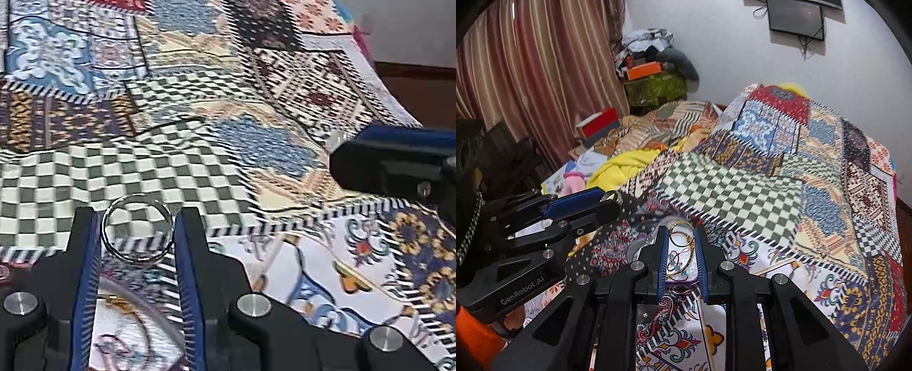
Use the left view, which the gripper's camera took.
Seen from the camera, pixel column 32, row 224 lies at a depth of 12.1 in.
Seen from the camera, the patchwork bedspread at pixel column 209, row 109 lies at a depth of 19.9 in.
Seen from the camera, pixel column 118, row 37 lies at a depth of 25.1 in.
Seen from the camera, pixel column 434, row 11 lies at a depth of 72.5 in.
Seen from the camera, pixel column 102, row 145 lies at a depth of 15.4 in.
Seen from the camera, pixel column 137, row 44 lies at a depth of 25.3 in.
